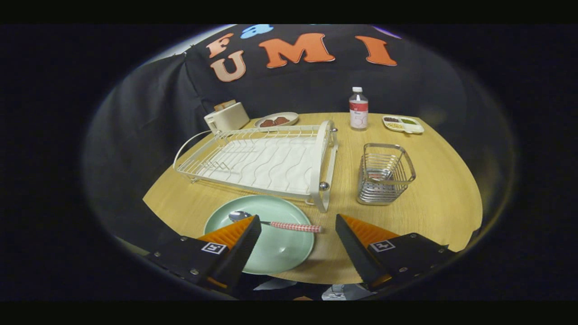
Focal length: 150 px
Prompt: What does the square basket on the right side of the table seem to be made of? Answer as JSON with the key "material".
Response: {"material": "metal wire"}

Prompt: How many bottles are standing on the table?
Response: There is one bottle standing on the table.

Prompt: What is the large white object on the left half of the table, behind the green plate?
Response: It is a white dish rack.

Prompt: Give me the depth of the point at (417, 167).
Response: 0.282 meters

